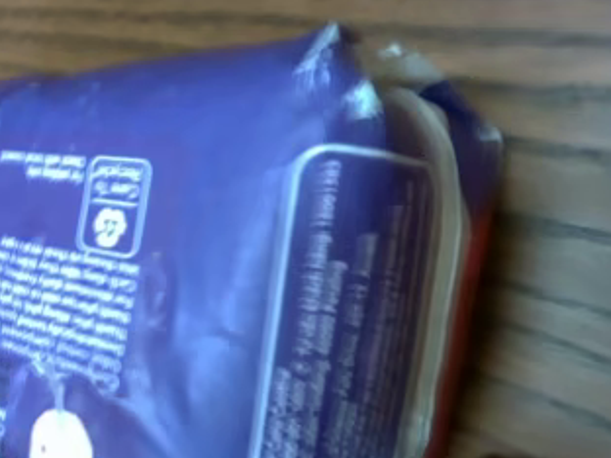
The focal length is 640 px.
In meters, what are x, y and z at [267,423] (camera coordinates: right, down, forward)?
(-0.004, 0.021, 0.066)

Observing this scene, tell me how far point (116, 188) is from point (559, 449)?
0.076 m

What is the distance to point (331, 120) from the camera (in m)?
0.066

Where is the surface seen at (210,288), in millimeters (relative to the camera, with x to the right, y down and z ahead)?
(-10, 7, 68)

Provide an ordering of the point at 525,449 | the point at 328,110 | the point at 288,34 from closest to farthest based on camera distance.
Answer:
the point at 328,110 < the point at 525,449 < the point at 288,34

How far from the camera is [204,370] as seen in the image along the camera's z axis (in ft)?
0.221

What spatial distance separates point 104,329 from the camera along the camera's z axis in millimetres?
75

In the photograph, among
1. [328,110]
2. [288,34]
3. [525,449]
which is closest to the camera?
[328,110]

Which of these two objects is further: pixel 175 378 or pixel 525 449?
pixel 525 449

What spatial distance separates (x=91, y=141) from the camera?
0.079 metres

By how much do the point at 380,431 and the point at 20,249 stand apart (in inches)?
2.09

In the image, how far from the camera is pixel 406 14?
11.5cm

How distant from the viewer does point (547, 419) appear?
0.100 metres

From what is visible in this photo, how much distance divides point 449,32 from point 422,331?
56 mm

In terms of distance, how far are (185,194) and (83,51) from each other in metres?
0.106

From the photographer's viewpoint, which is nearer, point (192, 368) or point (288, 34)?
point (192, 368)

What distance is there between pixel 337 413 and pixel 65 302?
0.037m

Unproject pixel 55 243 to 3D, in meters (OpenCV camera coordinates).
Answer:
(-0.033, 0.002, 0.080)

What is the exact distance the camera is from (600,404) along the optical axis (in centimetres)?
9.7

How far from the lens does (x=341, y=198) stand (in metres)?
0.066

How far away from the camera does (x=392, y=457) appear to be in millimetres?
76

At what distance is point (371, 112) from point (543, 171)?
4.6 cm

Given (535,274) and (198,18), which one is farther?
(198,18)
